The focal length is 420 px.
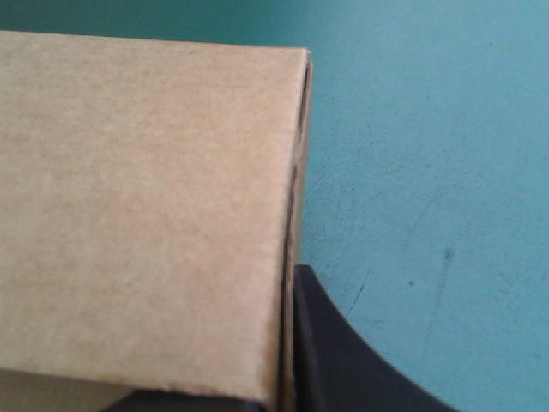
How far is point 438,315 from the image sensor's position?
310 millimetres

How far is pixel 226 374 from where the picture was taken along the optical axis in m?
0.068

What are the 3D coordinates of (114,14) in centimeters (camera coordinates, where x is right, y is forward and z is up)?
(-16.6, 44.7, 18.0)

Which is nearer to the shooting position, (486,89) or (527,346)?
(527,346)

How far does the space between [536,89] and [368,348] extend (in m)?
0.388

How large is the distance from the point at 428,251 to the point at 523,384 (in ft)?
0.347

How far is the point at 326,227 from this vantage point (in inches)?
13.43

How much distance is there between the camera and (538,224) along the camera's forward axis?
33.1 cm

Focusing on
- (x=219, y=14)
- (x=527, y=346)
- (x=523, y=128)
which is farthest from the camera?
(x=219, y=14)

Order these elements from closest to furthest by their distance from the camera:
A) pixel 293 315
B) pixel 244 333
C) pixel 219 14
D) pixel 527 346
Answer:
pixel 244 333 < pixel 293 315 < pixel 527 346 < pixel 219 14

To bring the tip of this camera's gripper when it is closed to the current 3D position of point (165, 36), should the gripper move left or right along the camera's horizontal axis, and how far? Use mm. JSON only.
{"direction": "left", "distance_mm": 110}

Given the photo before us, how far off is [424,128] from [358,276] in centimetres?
14.5

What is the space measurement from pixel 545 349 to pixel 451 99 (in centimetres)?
21.0

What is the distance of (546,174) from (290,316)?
336 mm

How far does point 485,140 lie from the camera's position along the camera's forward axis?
0.363 m

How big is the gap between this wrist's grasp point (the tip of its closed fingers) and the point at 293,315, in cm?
2.9

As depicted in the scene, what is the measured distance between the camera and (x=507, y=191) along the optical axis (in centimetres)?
34.4

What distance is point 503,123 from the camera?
0.368m

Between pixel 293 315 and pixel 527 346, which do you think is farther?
pixel 527 346

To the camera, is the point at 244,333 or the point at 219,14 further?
the point at 219,14

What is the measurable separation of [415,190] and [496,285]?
91mm

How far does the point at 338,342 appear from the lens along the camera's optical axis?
0.266 feet

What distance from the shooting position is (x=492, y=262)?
1.057 ft

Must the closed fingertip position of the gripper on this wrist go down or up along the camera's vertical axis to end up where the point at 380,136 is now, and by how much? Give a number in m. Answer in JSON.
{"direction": "up", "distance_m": 0.075}

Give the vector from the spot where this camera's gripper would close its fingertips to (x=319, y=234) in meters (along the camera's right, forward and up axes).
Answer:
(0.036, 0.217, -0.007)

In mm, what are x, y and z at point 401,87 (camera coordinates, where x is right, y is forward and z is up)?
(117, 389, 90)

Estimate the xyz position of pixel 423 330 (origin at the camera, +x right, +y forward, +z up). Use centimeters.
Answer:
(10.8, 30.6, -10.4)
